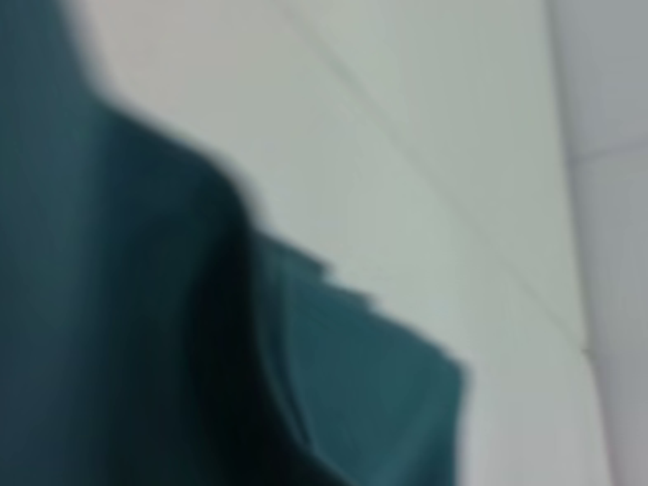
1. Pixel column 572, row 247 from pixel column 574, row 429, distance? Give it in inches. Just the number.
7.8
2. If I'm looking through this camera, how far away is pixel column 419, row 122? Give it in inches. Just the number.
20.8
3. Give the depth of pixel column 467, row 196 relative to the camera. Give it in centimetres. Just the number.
58.2
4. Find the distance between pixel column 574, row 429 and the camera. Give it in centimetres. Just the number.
70.7
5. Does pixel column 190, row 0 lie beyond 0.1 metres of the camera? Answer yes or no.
yes
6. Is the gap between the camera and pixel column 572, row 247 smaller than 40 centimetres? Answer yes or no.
no
